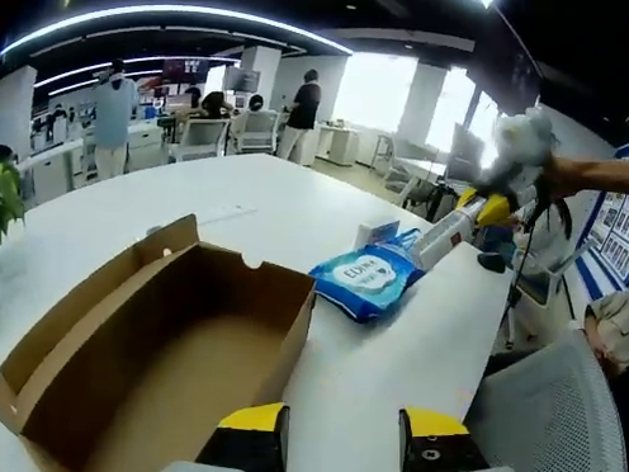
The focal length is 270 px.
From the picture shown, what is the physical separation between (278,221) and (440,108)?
442.6cm

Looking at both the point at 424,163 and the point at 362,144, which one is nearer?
the point at 424,163

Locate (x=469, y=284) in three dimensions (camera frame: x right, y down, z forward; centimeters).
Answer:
(32.6, 9.3, 48.8)

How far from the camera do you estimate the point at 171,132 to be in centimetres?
258.5

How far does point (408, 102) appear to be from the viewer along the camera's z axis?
13.372ft

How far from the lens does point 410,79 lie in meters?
3.91

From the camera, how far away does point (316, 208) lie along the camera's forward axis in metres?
0.69

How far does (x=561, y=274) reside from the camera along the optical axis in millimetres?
1069

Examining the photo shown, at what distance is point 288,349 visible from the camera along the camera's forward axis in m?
0.22

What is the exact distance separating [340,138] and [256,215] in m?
4.17

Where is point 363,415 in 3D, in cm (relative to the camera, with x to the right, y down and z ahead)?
(4.6, 17.9, 22.1)

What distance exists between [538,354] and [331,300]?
28.8cm

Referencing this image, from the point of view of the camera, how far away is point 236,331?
29.7 centimetres

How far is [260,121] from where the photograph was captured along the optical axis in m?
2.92

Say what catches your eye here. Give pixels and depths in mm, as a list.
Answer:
- white table [397,335]: 331 mm
- blue wipes pack [370,279]: 373 mm
- cardboard box [141,366]: 220 mm

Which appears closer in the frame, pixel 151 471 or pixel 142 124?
pixel 151 471

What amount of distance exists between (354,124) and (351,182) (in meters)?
1.74

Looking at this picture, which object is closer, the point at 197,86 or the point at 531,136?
the point at 531,136
